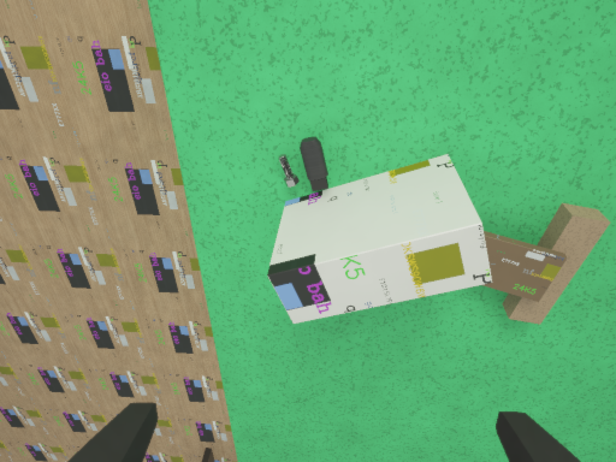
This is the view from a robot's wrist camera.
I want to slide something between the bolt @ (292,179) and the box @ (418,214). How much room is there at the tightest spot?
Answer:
Roughly 18 mm.
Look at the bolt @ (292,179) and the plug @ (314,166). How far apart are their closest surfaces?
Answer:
Roughly 9 mm.
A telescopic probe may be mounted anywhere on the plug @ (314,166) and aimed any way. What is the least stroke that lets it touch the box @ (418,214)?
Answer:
Roughly 6 mm.
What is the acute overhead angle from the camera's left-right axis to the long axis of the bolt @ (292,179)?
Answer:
Roughly 71°.
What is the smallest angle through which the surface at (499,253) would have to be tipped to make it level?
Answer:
Roughly 11°.
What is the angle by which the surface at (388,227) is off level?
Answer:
Roughly 90°.
